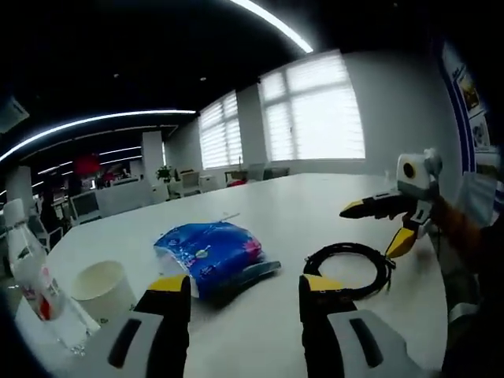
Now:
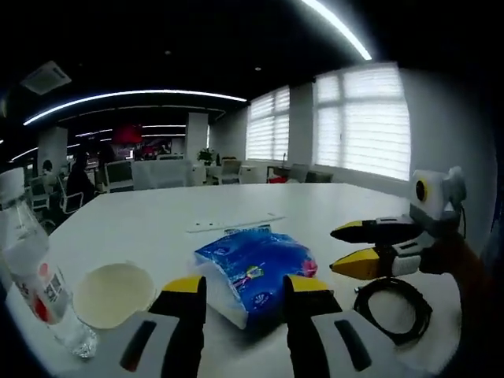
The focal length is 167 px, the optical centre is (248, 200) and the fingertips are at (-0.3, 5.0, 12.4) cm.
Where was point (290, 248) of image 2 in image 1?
[231, 232]
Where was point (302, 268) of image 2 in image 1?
[245, 247]
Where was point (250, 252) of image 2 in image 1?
[197, 239]
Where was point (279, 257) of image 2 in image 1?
[222, 241]
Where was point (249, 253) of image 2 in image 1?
[196, 240]
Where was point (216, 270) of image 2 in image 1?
[171, 255]
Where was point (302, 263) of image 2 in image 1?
[244, 243]
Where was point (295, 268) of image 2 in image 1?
[239, 248]
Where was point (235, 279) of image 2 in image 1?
[186, 261]
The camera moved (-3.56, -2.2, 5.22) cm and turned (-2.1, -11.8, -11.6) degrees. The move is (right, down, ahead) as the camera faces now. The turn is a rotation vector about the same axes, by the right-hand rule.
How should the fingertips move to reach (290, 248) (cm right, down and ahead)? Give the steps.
Match in image 1: (231, 232)
Lens distortion: too large to triangulate
Depth: about 19.8 cm
Right of the camera: about 5.3 cm
Down from the camera: about 6.0 cm
From the fingertips = (right, down, depth) - fingertips = (5.3, 6.0, 19.8) - (-0.3, 5.0, 12.4) = (5.6, 1.0, 7.4) cm
If I closed now, would that point be between the fingertips? no
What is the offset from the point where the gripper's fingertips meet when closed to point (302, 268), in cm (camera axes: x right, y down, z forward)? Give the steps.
Match in image 1: (245, 247)
Lens distortion: too large to triangulate
Depth: about 18.6 cm
Right of the camera: about 6.7 cm
Down from the camera: about 8.5 cm
From the fingertips = (right, down, depth) - fingertips = (6.7, 8.5, 18.6) - (-0.3, 5.0, 12.4) = (7.0, 3.5, 6.2) cm
If I closed now, would that point be between the fingertips? no
